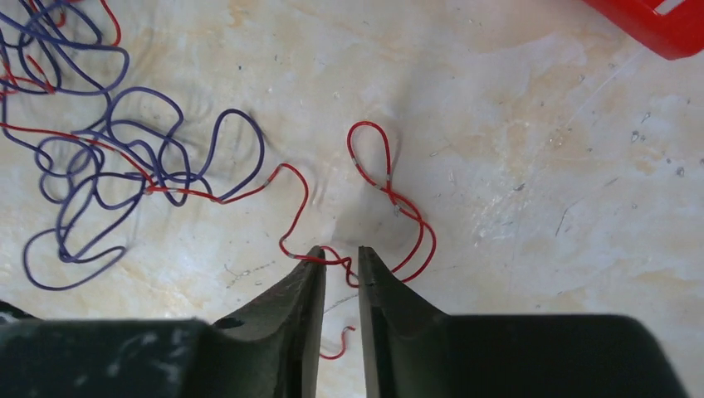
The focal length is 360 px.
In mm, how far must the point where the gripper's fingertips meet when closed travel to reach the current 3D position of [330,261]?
18

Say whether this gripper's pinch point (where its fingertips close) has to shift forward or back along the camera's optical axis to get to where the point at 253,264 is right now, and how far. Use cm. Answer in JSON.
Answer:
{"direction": "forward", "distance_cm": 2.8}

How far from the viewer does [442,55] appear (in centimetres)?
13.5

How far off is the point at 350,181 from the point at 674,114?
4.76 inches

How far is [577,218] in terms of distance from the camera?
14.1 cm

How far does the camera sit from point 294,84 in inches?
5.87

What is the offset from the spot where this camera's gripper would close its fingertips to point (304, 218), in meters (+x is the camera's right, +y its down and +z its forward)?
(-0.018, -0.013, 0.016)

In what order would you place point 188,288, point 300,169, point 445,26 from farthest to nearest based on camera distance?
point 188,288 > point 300,169 > point 445,26

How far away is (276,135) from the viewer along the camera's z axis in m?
0.16

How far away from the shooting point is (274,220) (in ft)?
0.55

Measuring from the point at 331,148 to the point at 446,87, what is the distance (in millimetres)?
52

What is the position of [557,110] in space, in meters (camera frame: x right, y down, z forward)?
(0.076, -0.034, 0.133)

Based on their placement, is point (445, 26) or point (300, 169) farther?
point (300, 169)

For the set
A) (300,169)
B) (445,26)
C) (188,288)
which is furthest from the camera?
(188,288)

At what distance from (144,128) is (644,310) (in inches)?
9.18

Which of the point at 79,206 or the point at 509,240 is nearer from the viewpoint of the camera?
the point at 509,240

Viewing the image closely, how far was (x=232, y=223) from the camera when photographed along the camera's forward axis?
0.566 ft

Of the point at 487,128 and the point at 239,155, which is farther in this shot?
the point at 239,155

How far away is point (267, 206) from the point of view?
6.56 inches

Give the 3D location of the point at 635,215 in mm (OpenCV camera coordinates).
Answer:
(109, 6, 137)

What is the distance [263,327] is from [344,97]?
104 mm

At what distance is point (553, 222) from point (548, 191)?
13 millimetres

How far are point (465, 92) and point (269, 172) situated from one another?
0.09m

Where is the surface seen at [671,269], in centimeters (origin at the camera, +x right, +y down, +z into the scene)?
(12.6, 2.7, 14.0)

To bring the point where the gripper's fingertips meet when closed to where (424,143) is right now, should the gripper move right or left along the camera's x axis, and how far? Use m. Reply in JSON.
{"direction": "right", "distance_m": 0.033}

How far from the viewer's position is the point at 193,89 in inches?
6.23

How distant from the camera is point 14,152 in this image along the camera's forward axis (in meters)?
0.19
